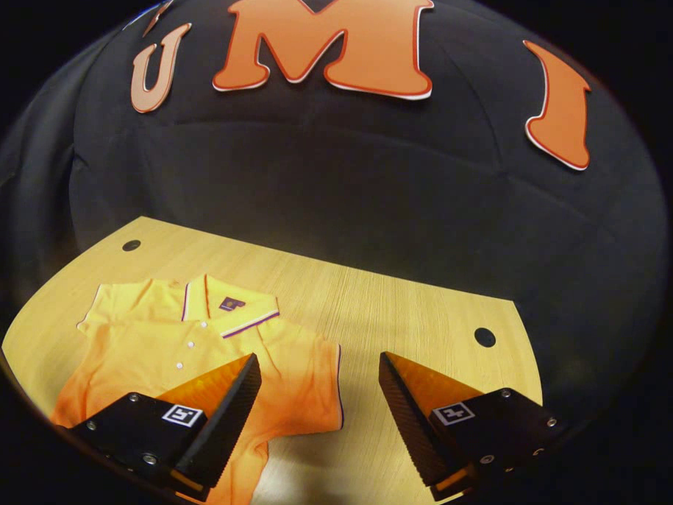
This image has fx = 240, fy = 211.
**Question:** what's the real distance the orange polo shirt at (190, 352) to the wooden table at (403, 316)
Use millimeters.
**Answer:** roughly 354 millimetres

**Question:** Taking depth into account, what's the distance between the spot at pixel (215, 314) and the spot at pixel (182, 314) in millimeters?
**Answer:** roughly 59 millimetres

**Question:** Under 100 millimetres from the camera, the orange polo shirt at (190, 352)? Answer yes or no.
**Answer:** no

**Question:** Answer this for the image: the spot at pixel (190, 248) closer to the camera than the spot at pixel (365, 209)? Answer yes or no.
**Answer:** no

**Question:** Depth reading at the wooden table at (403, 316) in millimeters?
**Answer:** roughly 396 millimetres

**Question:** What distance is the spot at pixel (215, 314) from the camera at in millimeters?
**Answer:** roughly 333 millimetres

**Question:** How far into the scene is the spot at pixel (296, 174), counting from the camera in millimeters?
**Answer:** roughly 400 millimetres

